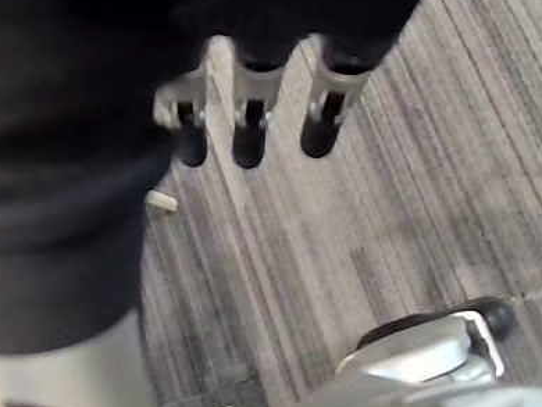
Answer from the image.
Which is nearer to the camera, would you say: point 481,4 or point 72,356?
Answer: The nearer one is point 72,356.
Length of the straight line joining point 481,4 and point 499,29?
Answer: I'd say 42 millimeters.
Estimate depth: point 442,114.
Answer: The depth is 562 millimeters.
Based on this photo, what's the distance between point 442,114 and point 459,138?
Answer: Best guess: 38 millimeters.
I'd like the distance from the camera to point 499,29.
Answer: I'd say 557 millimeters.
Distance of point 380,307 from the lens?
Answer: It's 547 millimeters away.
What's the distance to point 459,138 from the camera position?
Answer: The depth is 551 millimeters.
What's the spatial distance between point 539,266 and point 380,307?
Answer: Approximately 187 millimeters.
